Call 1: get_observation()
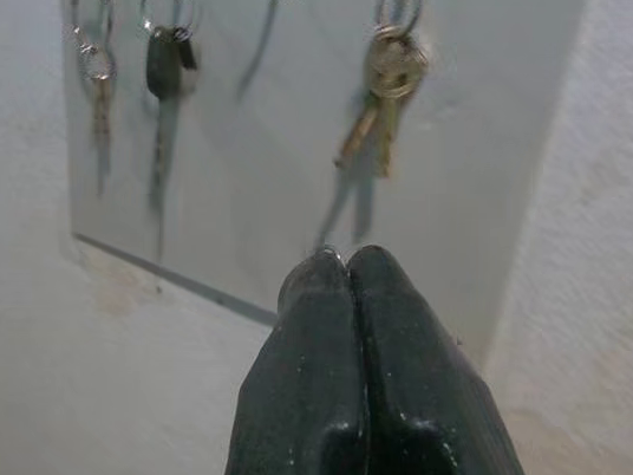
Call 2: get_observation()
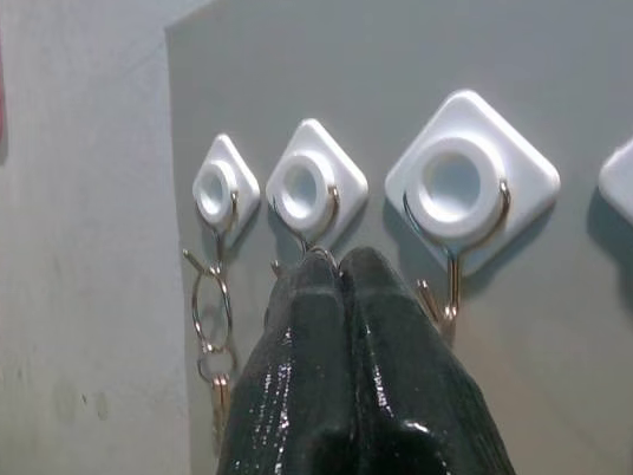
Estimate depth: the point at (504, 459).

roughly 58 mm

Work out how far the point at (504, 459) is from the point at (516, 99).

roughly 97 mm

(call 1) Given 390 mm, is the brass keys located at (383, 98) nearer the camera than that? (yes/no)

yes

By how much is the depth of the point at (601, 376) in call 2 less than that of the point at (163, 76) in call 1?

132 mm

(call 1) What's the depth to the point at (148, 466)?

roughly 350 mm

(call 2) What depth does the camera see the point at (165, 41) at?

roughly 260 mm

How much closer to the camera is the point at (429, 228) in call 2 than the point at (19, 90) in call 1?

191 mm

